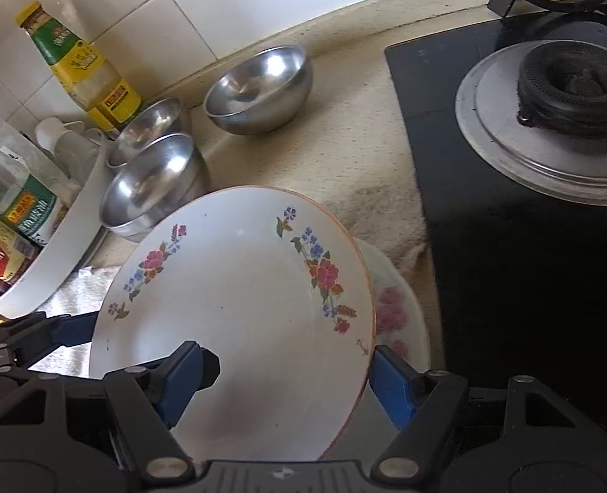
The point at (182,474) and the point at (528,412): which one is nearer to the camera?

The point at (182,474) sits closer.

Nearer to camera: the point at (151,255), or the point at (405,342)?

I'd say the point at (405,342).

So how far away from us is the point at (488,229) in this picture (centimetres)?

Somewhere near 21.4 cm.

